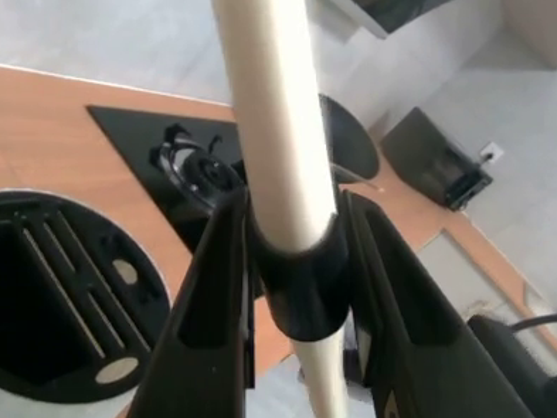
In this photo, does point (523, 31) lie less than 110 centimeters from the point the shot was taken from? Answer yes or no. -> no
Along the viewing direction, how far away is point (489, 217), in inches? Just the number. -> 74.7
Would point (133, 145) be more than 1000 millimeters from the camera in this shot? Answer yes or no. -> no
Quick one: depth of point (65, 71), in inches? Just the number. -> 31.5
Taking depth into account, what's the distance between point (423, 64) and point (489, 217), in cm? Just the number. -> 67.9
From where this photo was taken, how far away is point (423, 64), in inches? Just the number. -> 66.9
